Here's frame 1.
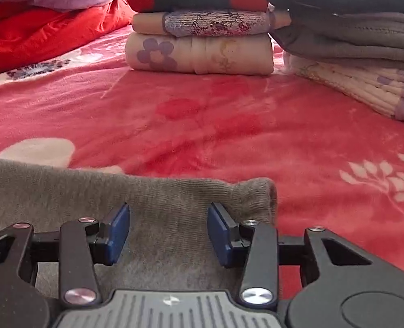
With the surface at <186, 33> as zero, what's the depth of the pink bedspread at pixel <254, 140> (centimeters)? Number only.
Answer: -10.6
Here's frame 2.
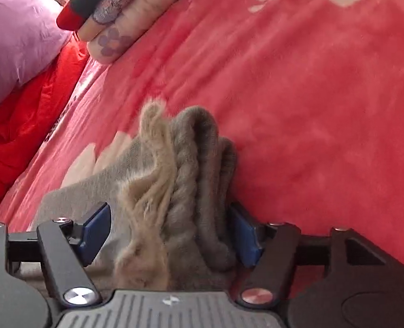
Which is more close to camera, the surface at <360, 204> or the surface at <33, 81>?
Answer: surface at <360, 204>
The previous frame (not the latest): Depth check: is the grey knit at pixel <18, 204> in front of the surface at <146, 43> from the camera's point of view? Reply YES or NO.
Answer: YES
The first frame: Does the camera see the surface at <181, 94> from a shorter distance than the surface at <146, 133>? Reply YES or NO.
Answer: NO
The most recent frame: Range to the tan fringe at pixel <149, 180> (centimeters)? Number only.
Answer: 12.7
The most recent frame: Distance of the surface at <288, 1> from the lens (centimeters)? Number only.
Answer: 19.0
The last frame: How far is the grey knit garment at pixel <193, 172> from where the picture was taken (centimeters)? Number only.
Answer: 12.6
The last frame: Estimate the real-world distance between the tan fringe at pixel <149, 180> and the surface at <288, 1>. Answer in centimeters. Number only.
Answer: 16.4
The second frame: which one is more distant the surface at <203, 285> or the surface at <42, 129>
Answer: surface at <42, 129>
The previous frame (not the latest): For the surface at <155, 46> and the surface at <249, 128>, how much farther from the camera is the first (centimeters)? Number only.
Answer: 10.9
